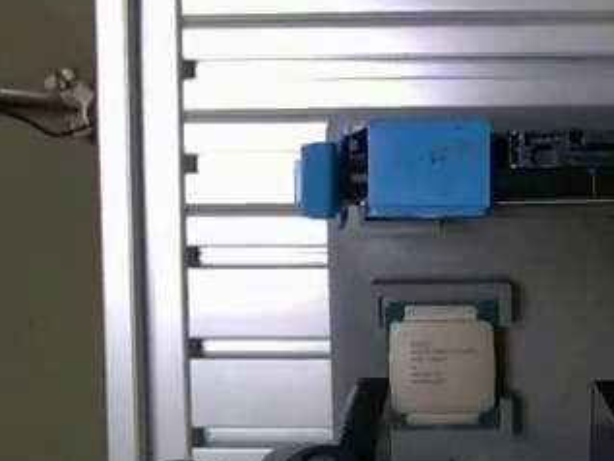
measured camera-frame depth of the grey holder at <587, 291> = 11.8 inches.
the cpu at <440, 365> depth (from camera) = 11.8 inches.
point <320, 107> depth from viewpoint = 12.6 inches.
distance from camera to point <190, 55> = 12.9 inches.
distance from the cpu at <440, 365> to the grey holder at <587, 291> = 2.7 inches.
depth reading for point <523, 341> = 12.1 inches.
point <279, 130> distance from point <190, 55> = 1.9 inches.
